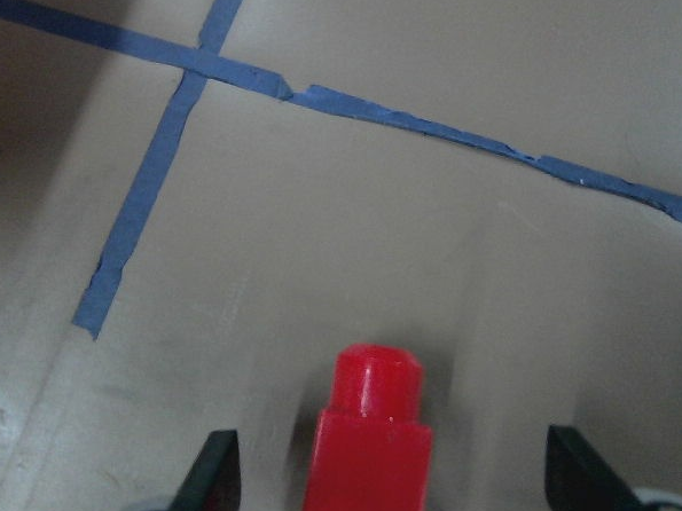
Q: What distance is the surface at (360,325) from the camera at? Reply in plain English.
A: The surface at (360,325) is at a depth of 0.180 m.
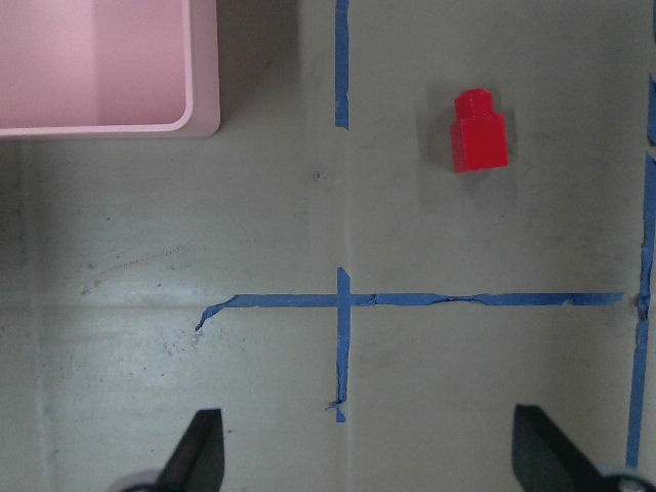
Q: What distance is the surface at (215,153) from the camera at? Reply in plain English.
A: The surface at (215,153) is at a depth of 0.367 m.
